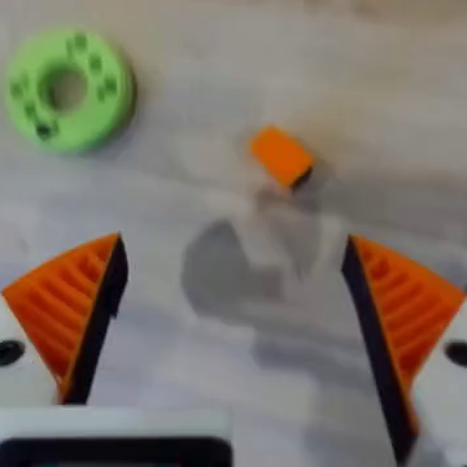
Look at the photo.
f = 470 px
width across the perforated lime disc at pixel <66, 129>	9.2 cm
